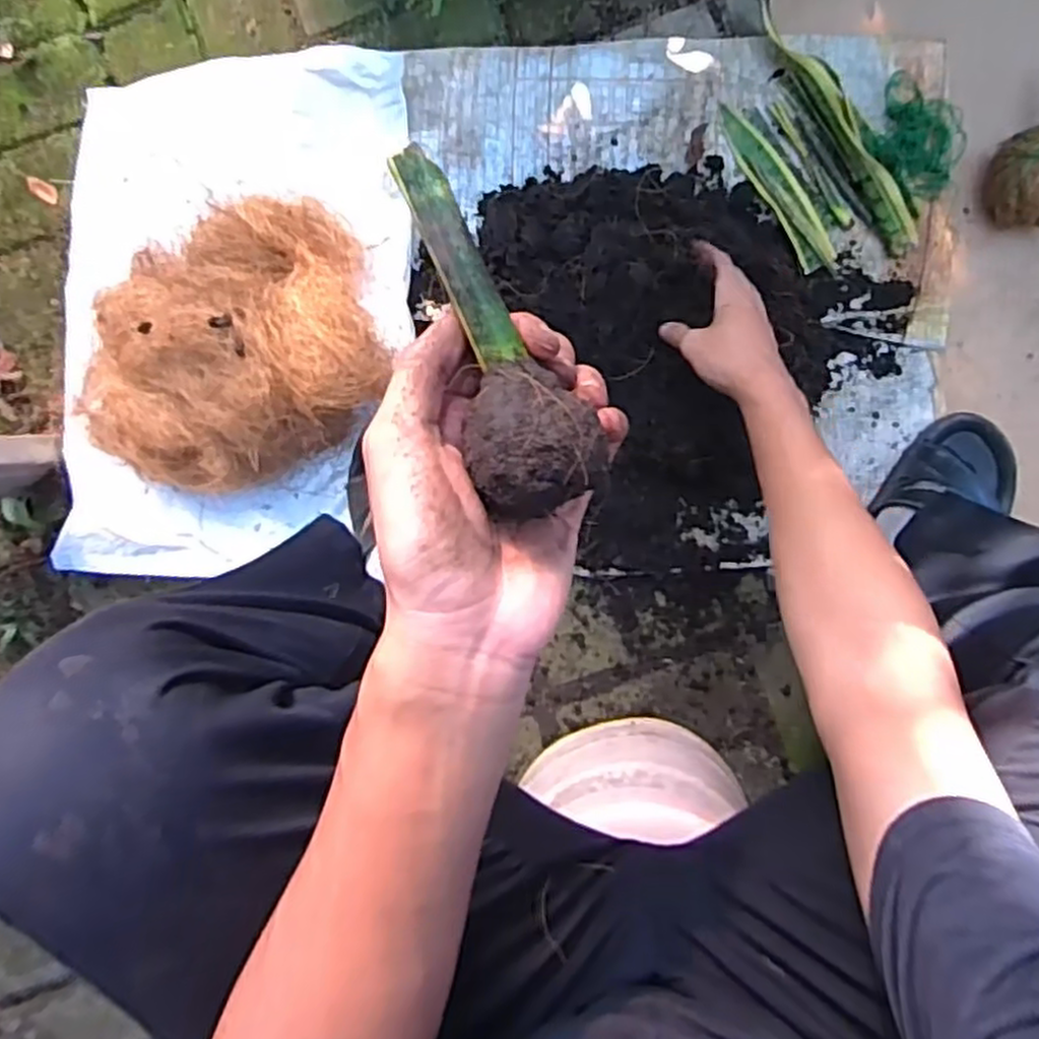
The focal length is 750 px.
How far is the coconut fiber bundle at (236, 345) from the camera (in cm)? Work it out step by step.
Edges: (87, 367), (392, 367)
Actual size ≈ 28.9 cm
Apparent size = 392 - 87 = 305 px
Depth = focal length · actual size / apparent size = 750 · 28.9 / 305 = 71.1 cm
